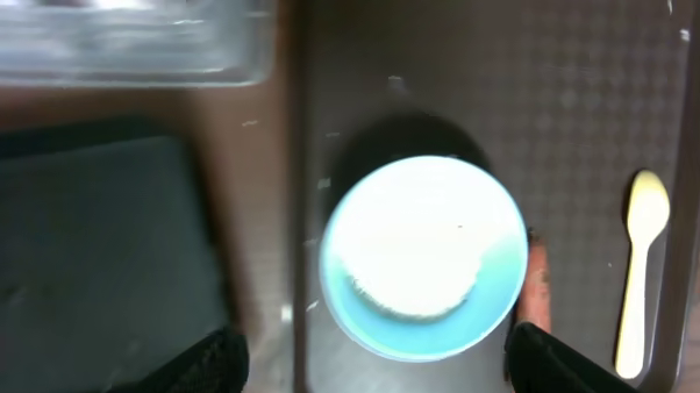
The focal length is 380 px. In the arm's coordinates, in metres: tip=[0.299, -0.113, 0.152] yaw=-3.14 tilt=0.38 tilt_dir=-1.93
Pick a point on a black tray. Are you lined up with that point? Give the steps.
Black tray: at (572, 81)
Going straight down, the gripper lands at: (340, 242)
Offset right in the image ≈ 0.165 m
Offset up in the image ≈ 0.109 m
Image right, in the arm's axes = (cos(yaw), sin(yaw)) = (cos(-3.14), sin(-3.14)) = (-1.000, -0.002)
Image up, in the arm's axes = (-sin(yaw), cos(yaw)) = (0.002, -1.000)
Move = offset right * image right + offset up * image up = 0.165 * (-1.000, -0.002) + 0.109 * (0.002, -1.000) = (-0.165, -0.109) m
New position = tip + move = (0.299, -0.113) + (-0.165, -0.109) = (0.134, -0.222) m
Length of the move = sqrt((-0.165)^2 + (-0.109)^2) = 0.198 m
Lined up (within 0.02 m)? 0.198 >= 0.02, so no
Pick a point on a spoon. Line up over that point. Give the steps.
Spoon: at (649, 199)
Going straight down, the gripper lands at: (340, 242)
Offset right in the image ≈ 0.228 m
Offset up in the image ≈ 0.026 m
Image right, in the arm's axes = (cos(yaw), sin(yaw)) = (cos(-3.14), sin(-3.14)) = (-1.000, -0.002)
Image up, in the arm's axes = (-sin(yaw), cos(yaw)) = (0.002, -1.000)
Move = offset right * image right + offset up * image up = 0.228 * (-1.000, -0.002) + 0.026 * (0.002, -1.000) = (-0.228, -0.026) m
New position = tip + move = (0.299, -0.113) + (-0.228, -0.026) = (0.071, -0.139) m
Length of the move = sqrt((-0.228)^2 + (-0.026)^2) = 0.229 m
Lined up already (within 0.02 m)? 0.229 >= 0.02, so no
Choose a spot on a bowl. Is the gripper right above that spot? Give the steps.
Bowl: at (433, 191)
Going straight down, the gripper lands at: (340, 242)
Offset right in the image ≈ 0.061 m
Offset up in the image ≈ 0.031 m
Image right, in the arm's axes = (cos(yaw), sin(yaw)) = (cos(-3.14), sin(-3.14)) = (-1.000, -0.002)
Image up, in the arm's axes = (-sin(yaw), cos(yaw)) = (0.002, -1.000)
Move = offset right * image right + offset up * image up = 0.061 * (-1.000, -0.002) + 0.031 * (0.002, -1.000) = (-0.061, -0.031) m
New position = tip + move = (0.299, -0.113) + (-0.061, -0.031) = (0.238, -0.144) m
Length of the move = sqrt((-0.061)^2 + (-0.031)^2) = 0.068 m
Lined up (within 0.02 m)? 0.068 >= 0.02, so no
